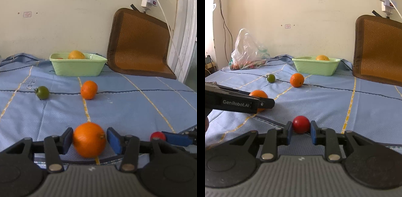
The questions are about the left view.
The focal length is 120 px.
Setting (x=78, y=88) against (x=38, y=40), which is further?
(x=38, y=40)

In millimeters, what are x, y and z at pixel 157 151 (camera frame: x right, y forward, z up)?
(41, 72, -35)

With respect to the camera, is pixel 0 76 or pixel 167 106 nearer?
pixel 167 106

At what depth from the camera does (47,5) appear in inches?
13.34

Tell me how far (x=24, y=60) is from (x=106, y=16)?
37.6 centimetres

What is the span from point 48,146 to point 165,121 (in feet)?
0.72

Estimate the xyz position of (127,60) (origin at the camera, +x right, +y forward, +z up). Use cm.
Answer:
(13.5, 53.1, 17.3)

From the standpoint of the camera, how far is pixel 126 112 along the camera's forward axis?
226 millimetres

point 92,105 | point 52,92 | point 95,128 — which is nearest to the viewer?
point 95,128

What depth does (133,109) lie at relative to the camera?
238mm

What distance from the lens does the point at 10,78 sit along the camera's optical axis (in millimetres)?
288

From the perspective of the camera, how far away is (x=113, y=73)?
42.8 centimetres

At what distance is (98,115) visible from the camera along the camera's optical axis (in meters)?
0.21

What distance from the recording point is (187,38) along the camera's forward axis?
1.624 feet

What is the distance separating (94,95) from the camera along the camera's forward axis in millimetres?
243

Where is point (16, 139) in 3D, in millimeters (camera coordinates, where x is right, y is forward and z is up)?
(-111, 134, -56)

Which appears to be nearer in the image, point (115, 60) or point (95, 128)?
point (95, 128)

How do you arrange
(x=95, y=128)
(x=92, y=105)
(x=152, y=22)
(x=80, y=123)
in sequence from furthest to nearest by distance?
(x=152, y=22) → (x=92, y=105) → (x=80, y=123) → (x=95, y=128)

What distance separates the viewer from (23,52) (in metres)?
0.41

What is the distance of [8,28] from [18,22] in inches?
1.89

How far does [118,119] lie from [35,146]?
0.477 ft

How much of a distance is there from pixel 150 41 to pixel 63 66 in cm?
44.8

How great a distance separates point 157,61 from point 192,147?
54.0cm
